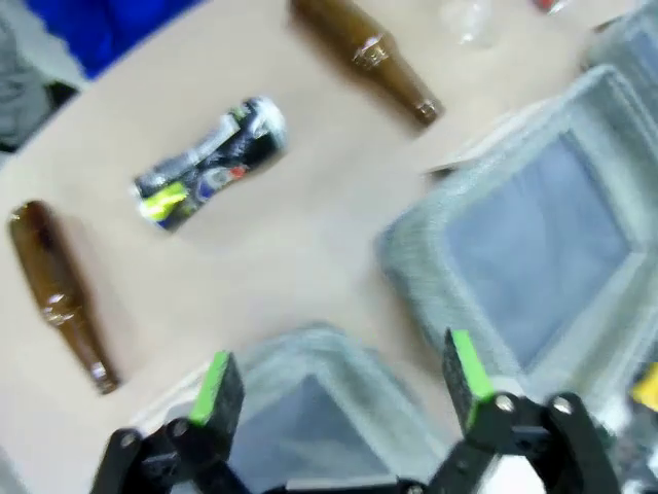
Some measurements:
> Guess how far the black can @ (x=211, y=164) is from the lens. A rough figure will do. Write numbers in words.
two hundred eighty-one millimetres
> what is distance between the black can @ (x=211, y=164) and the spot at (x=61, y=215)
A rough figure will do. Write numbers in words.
one hundred eighty-seven millimetres
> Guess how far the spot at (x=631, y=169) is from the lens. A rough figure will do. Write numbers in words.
three hundred eight millimetres
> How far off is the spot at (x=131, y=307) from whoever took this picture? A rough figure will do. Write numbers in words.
three hundred four millimetres
